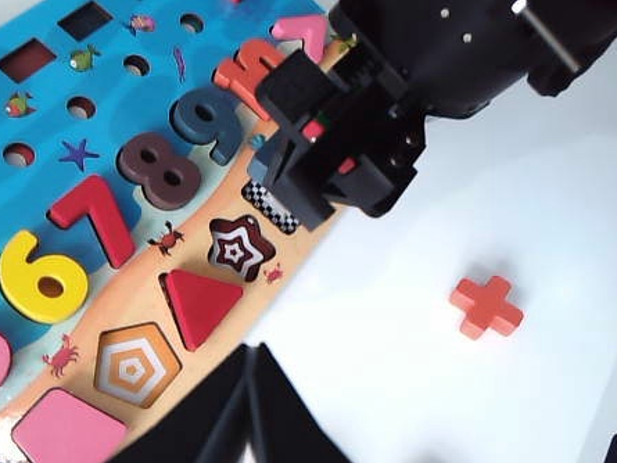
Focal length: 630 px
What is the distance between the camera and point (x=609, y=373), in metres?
Around 0.350m.
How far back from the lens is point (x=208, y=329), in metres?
It's roughly 0.294m from the lens.
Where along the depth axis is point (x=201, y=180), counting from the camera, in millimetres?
Its depth is about 329mm.
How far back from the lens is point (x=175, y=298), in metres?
Roughly 0.294m.
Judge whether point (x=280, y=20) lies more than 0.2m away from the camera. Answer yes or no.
Yes.
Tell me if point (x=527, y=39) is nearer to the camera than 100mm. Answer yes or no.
No.
